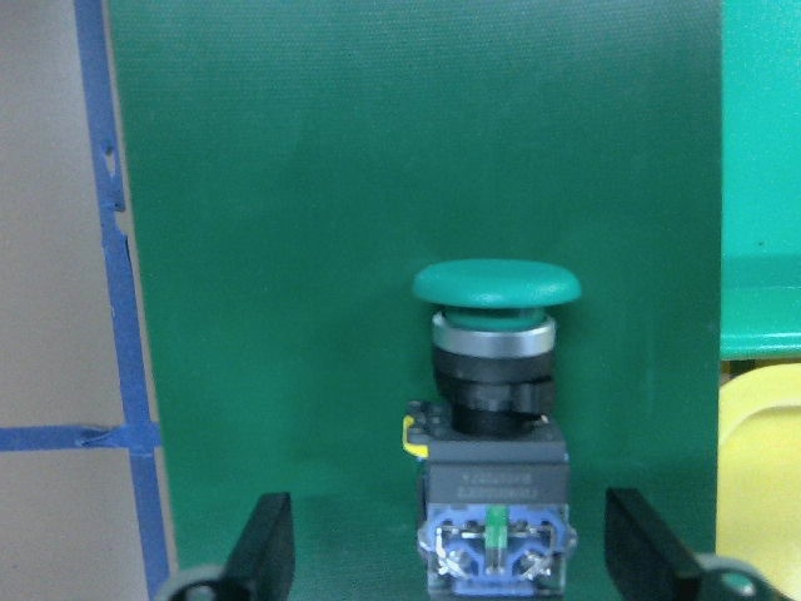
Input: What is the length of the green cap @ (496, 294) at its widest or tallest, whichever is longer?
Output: 1.6 in
